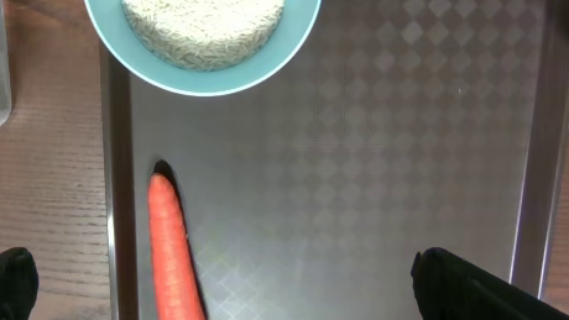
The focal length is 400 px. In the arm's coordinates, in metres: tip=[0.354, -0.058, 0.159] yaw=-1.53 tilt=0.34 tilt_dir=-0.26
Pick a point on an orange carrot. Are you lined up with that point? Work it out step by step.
Orange carrot: pixel (179, 308)
Going straight down, the gripper lands at: (200, 145)
Offset right in the image ≈ -0.013 m
Offset up in the image ≈ -0.100 m
Image right, in the arm's axes = (cos(yaw), sin(yaw)) = (cos(-1.53), sin(-1.53)) = (0.041, -0.999)
Image up, in the arm's axes = (-sin(yaw), cos(yaw)) = (0.999, 0.041)
Move = offset right * image right + offset up * image up = -0.013 * (0.041, -0.999) + (-0.100) * (0.999, 0.041) = (-0.100, 0.009) m
Goal = tip + move = (0.354, -0.058) + (-0.100, 0.009) = (0.254, -0.049) m
Length of the move = sqrt((-0.100)^2 + 0.009^2) = 0.100 m
Lined up (within 0.02 m)? 0.100 >= 0.02, so no
